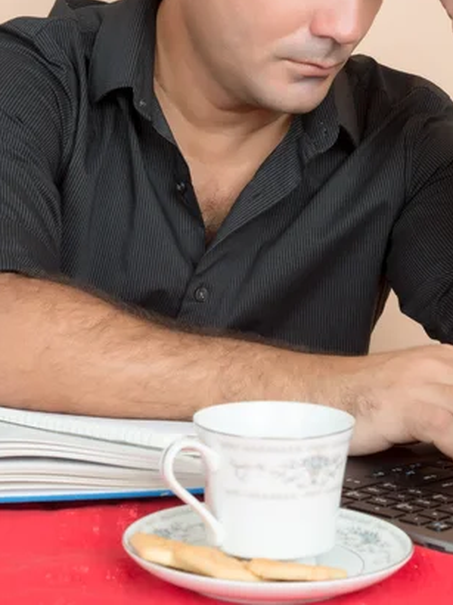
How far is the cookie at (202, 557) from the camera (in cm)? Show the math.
Endpoints: (130, 547), (259, 578)
Real span ≈ 7.9 cm
Apparent span = √((259 − 130)² + (578 − 547)²) = 133 px
Focal length ≈ 1250 px
Distance = focal length × real span ÷ apparent span = 1250 × 7.9 ÷ 133 = 74.2 cm
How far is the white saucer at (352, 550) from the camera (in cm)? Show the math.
Endpoints: (121, 544), (414, 551)
Real span ≈ 18.4 cm
Apparent span = √((414 − 121)² + (551 − 544)²) = 293 px
Distance = focal length × real span ÷ apparent span = 1250 × 18.4 ÷ 293 = 78.5 cm
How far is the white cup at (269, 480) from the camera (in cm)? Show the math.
Endpoints: (161, 470), (345, 470)
Real span ≈ 11.1 cm
Apparent span = 345 − 161 = 184 px
Distance = focal length × real span ÷ apparent span = 1250 × 11.1 ÷ 184 = 75.4 cm
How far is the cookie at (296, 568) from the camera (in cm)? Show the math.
Endpoints: (247, 568), (346, 576)
Real span ≈ 5.8 cm
Apparent span = √((346 − 247)² + (576 − 568)²) = 99 px
Distance = focal length × real span ÷ apparent span = 1250 × 5.8 ÷ 99 = 73.2 cm
